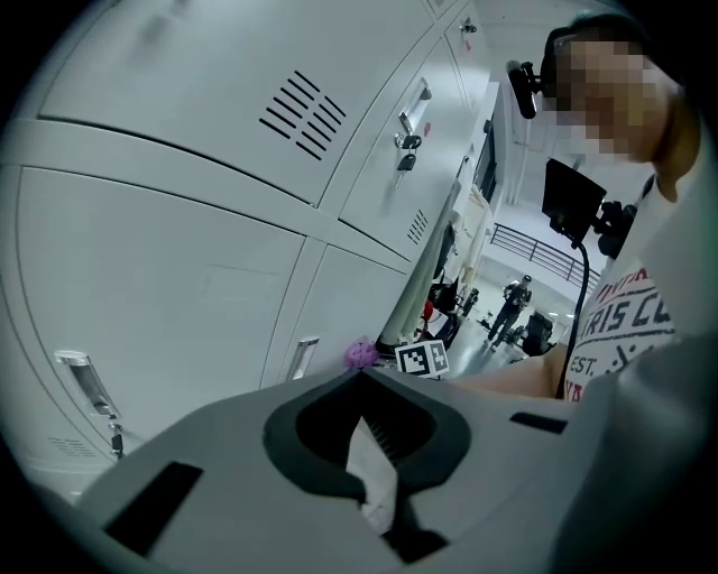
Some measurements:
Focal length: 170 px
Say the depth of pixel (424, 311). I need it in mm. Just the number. 1313
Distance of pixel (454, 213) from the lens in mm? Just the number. 945
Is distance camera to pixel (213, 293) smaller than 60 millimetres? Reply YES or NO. NO
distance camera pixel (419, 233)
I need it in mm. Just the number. 359
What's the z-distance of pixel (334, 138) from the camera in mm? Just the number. 136
